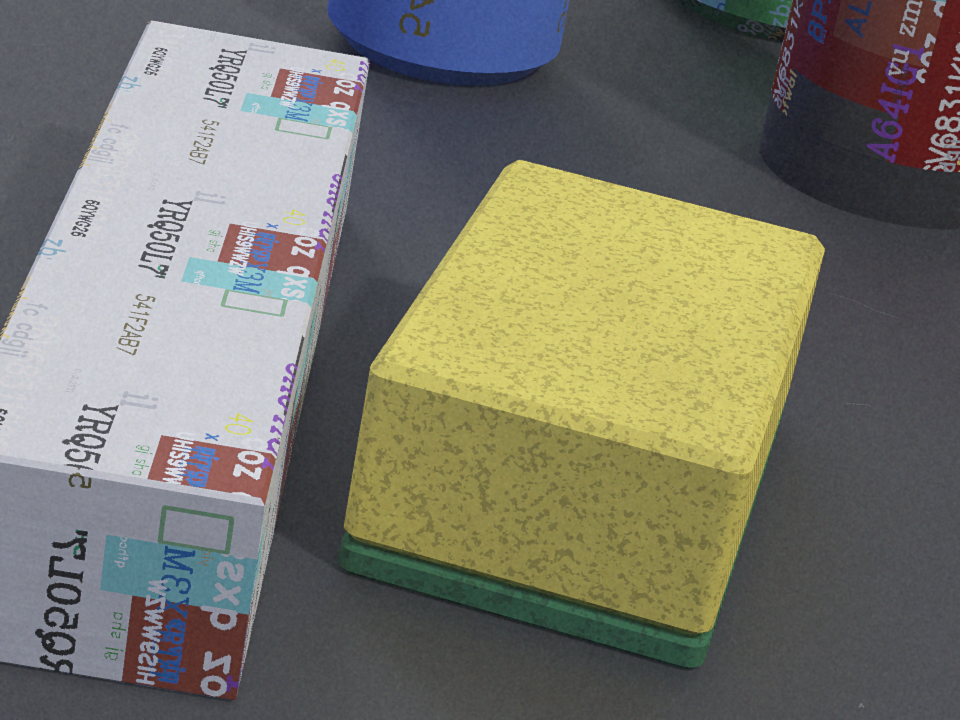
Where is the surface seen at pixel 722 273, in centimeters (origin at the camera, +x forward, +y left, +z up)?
(45.6, -4.4, 1.6)

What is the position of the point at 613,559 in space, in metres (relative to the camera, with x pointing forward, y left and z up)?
(0.407, -0.022, -0.032)

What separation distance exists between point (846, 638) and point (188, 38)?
0.19 metres

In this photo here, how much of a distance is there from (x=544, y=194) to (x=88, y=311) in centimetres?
10.2

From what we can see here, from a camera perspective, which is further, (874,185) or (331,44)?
(331,44)

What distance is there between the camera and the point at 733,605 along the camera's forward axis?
0.43m

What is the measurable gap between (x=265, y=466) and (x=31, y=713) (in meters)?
0.05

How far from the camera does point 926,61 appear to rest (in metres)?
0.58

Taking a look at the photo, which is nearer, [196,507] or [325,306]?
[196,507]

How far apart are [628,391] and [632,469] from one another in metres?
0.02

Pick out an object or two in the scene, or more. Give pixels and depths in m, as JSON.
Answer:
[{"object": "box", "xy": [170, 359], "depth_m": 0.401}]

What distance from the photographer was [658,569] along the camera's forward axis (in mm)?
406

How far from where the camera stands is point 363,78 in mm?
522

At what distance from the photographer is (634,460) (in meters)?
0.40

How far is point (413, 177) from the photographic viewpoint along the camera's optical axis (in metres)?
0.57

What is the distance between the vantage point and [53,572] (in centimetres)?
37.5

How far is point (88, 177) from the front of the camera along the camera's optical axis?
0.46m

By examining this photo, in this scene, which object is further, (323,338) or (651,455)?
(323,338)
